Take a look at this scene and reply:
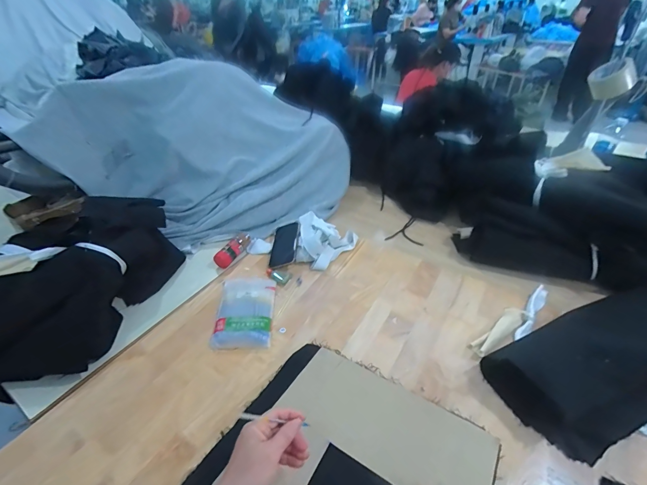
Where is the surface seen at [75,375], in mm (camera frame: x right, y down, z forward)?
(-437, 234, 571)

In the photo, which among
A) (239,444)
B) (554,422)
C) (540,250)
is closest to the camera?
(239,444)

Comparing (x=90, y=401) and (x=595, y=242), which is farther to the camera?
(x=595, y=242)

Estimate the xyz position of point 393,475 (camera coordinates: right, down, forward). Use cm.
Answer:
(9.6, 31.9, 44.3)

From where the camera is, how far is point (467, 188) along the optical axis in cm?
92.2

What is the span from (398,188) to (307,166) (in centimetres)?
31.8

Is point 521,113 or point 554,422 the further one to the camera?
point 521,113

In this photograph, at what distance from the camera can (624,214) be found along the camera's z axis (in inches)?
25.98

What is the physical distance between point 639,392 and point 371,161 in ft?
2.85

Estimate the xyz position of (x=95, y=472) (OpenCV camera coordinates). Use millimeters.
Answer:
(-327, 331, 464)

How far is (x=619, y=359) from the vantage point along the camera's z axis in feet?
1.64

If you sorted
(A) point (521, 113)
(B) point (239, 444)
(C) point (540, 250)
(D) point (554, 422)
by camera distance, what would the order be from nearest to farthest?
(B) point (239, 444) < (D) point (554, 422) < (C) point (540, 250) < (A) point (521, 113)

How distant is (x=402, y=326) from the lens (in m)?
0.65

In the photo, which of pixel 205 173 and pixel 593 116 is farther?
pixel 593 116

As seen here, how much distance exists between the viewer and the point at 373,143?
1.11 meters

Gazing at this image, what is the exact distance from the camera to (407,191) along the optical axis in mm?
1001

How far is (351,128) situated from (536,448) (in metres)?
0.95

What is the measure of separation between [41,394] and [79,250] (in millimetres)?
261

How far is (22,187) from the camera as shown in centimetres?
82.0

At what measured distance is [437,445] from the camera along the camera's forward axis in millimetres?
469

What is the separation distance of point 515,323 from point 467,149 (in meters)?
0.53

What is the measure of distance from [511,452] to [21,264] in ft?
3.10

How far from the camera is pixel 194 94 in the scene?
87.1 centimetres
